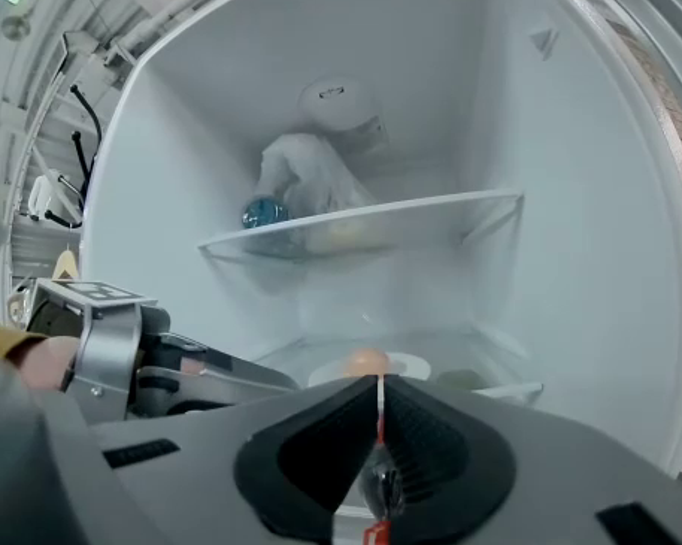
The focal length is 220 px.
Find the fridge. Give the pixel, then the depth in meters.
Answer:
(558,191), 0.121 meters

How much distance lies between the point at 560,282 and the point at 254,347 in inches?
17.12

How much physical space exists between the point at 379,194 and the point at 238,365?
44.3 cm

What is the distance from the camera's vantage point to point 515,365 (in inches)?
8.72

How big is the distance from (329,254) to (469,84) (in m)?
0.413

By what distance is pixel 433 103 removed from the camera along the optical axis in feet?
0.941

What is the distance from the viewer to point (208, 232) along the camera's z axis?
31.6 centimetres

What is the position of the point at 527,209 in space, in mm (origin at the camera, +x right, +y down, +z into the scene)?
(182, -63, 172)

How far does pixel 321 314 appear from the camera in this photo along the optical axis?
533mm

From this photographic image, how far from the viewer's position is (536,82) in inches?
4.23

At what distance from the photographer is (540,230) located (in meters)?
0.155

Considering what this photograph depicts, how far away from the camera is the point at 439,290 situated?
1.486 feet

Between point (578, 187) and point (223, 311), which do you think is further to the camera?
point (223, 311)

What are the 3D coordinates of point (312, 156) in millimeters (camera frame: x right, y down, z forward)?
(-49, -183, 337)

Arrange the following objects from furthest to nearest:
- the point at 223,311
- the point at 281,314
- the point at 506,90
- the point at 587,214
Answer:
the point at 281,314 > the point at 223,311 > the point at 506,90 > the point at 587,214

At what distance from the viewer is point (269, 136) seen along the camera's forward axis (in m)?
0.363

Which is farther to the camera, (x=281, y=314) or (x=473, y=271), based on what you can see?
(x=281, y=314)

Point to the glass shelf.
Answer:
(393,209)

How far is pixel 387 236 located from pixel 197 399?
404 mm
